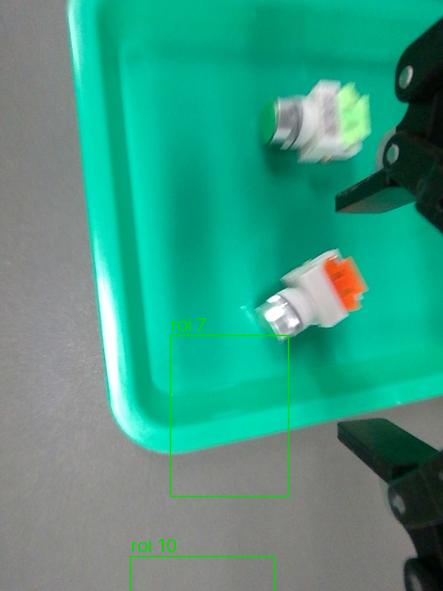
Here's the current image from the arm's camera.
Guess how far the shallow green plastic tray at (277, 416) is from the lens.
20.9cm
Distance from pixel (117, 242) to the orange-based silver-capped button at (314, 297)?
11.6cm
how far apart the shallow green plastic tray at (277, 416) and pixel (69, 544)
14.0cm
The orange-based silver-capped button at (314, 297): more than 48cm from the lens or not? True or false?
false
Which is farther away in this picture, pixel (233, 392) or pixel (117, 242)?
pixel (233, 392)
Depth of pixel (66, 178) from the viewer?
20.3cm
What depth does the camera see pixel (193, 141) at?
22.1cm
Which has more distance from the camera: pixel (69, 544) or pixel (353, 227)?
pixel (353, 227)
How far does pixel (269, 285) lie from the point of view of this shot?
23.6cm
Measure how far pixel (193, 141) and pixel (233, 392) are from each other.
15.8cm
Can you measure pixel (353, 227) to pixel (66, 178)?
18.8cm
